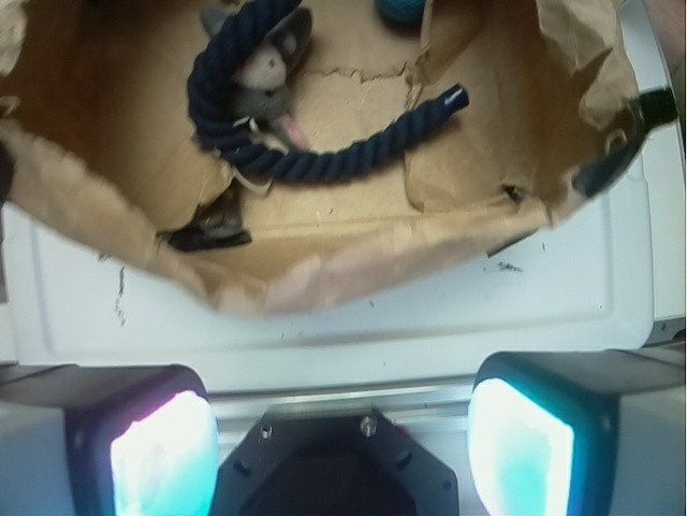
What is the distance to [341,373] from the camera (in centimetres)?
21.0

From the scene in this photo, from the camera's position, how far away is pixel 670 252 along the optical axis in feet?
0.647

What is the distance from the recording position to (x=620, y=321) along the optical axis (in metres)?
0.199

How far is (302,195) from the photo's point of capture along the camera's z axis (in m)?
0.208

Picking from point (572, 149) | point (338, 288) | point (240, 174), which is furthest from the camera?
point (240, 174)

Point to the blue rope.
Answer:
(323, 166)

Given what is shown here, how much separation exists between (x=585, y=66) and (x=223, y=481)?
0.852ft

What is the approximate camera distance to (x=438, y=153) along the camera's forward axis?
0.658ft

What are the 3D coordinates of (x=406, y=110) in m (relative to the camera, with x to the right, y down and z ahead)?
(0.047, -0.089, 0.204)

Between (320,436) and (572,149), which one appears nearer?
(572,149)

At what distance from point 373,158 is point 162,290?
148mm

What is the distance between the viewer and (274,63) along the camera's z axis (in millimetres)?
171

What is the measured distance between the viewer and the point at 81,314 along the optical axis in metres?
0.219

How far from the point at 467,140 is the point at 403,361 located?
0.440 feet

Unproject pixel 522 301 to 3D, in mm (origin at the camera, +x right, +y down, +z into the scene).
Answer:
(115, 22, 204)

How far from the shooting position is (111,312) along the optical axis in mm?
218

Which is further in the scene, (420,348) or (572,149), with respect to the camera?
(420,348)

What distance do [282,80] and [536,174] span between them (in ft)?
0.448
